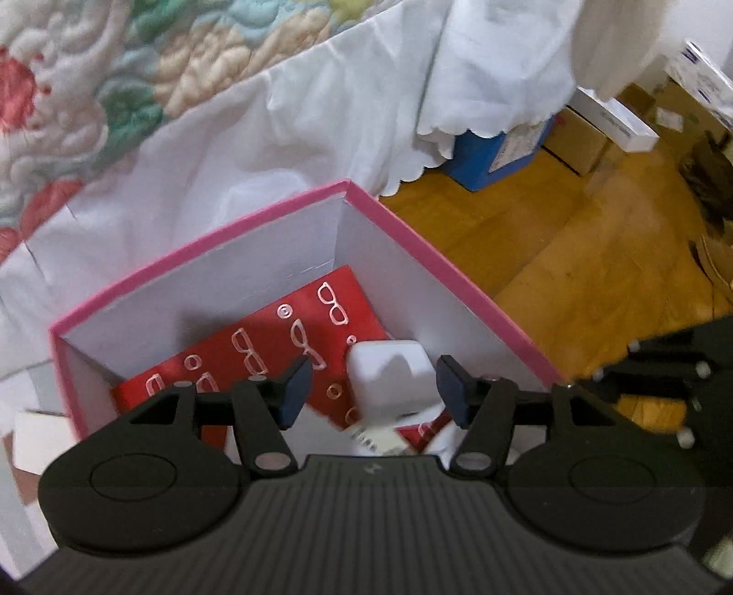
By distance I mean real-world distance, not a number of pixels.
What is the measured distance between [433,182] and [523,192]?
5.45 inches

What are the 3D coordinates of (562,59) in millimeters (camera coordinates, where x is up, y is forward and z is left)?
(268, 292, -229)

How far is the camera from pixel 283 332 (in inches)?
8.86

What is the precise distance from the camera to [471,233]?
36.2 centimetres

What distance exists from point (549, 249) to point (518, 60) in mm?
222

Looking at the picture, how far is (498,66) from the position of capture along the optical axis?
0.271m

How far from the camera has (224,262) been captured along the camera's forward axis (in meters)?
0.183

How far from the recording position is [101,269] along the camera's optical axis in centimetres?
18.7

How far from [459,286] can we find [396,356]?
66 millimetres

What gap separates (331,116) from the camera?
23.9 cm

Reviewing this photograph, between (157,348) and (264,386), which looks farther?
(157,348)

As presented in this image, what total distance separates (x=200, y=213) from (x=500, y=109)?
296 mm

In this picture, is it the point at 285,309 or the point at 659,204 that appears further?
the point at 659,204

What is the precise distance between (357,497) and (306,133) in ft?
0.790

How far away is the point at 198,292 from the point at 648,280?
553mm

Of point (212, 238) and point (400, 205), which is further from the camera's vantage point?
point (400, 205)

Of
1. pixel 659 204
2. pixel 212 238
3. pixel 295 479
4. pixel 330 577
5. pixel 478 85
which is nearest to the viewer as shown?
pixel 330 577

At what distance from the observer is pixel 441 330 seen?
0.213m

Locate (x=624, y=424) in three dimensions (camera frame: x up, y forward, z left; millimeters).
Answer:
(-35, 62, -63)

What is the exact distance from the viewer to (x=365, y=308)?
258 millimetres

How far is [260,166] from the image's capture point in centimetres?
24.6

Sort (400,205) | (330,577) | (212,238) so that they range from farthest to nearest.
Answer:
(400,205)
(212,238)
(330,577)

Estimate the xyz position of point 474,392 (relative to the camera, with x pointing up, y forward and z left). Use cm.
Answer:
(-3.5, 10.4, -3.4)
